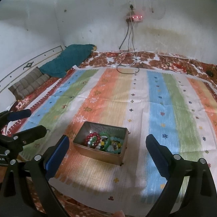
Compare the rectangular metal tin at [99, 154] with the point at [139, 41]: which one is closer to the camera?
The rectangular metal tin at [99, 154].
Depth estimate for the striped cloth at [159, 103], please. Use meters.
0.432 meters.
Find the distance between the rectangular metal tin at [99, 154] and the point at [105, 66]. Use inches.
29.6 inches.
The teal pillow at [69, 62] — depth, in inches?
33.9 inches.
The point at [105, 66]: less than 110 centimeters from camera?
Yes.
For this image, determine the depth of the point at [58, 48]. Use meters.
1.061 meters.
